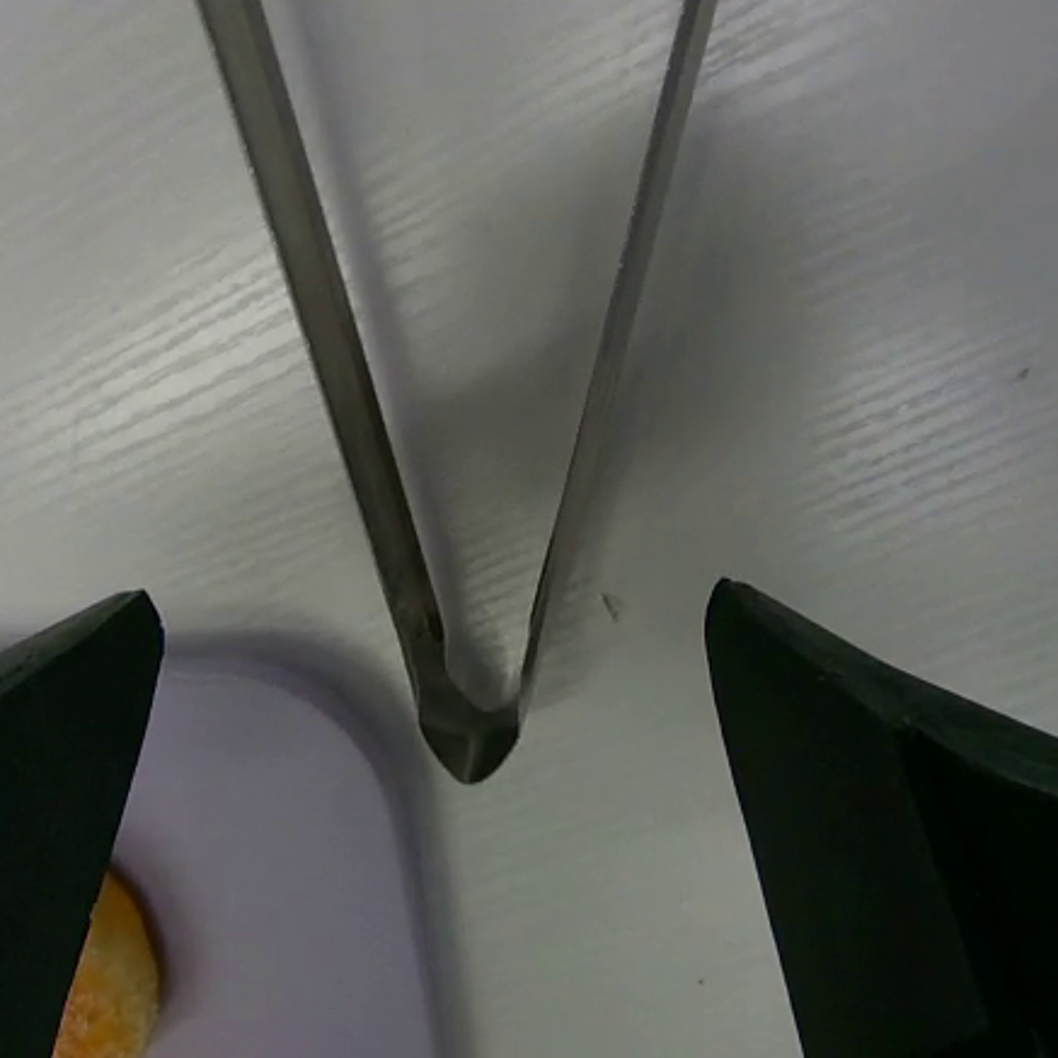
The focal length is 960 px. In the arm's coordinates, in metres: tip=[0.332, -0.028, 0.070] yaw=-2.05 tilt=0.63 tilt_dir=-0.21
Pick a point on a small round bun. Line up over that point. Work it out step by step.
Small round bun: at (112, 998)
Spot straight below the gripper: (482, 522)
Error right in the picture ≈ -0.085 m
Error up in the picture ≈ -0.113 m
Picture right, in the arm's axes = (cos(yaw), sin(yaw)) = (cos(-2.05), sin(-2.05)) = (-0.461, -0.887)
Picture up, in the arm's axes = (-sin(yaw), cos(yaw)) = (0.887, -0.461)
Move = error right · picture right + error up · picture up = -0.085 · (-0.461, -0.887) + (-0.113) · (0.887, -0.461) = (-0.061, 0.127) m
Goal = tip + move = (0.332, -0.028) + (-0.061, 0.127) = (0.271, 0.099) m
Distance to move = √((-0.061)² + 0.127²) = 0.141 m
Already lined up (within 0.02 m)? 0.141 ≥ 0.02, so no
